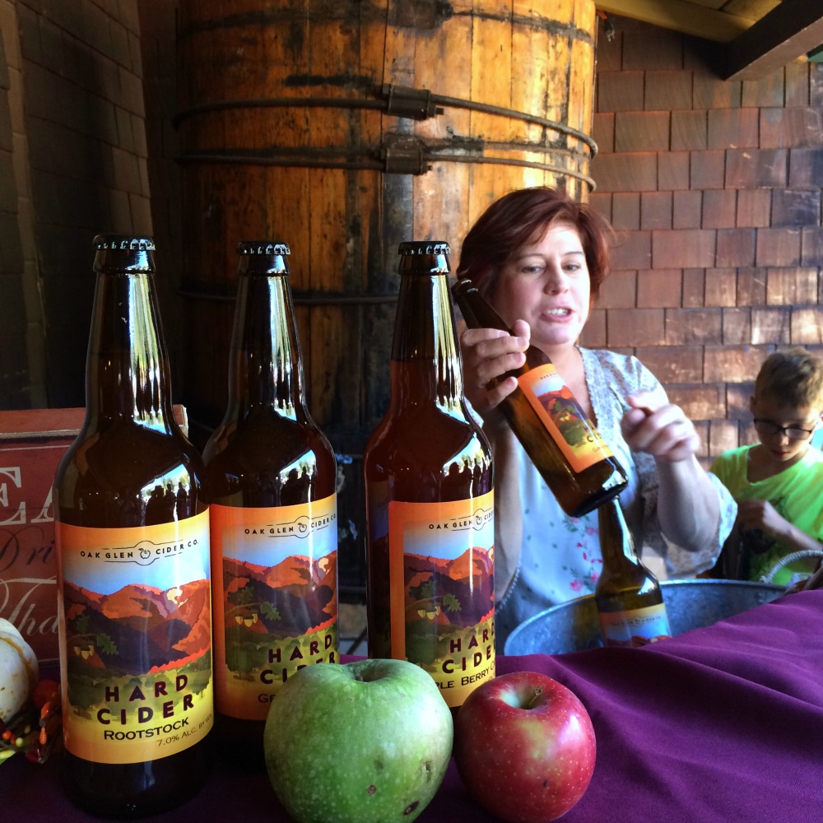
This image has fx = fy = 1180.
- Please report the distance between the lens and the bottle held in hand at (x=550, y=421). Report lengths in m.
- Close to 1.197 metres.
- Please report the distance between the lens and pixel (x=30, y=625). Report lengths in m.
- Close to 1.178 metres.
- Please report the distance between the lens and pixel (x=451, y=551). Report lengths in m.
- Close to 1.007 metres.
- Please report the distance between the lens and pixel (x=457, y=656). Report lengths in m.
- Close to 1.021 metres.
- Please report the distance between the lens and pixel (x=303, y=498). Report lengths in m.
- Close to 0.999 metres.
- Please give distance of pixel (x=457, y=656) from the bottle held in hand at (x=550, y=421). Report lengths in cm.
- I'd say 28.6 centimetres.
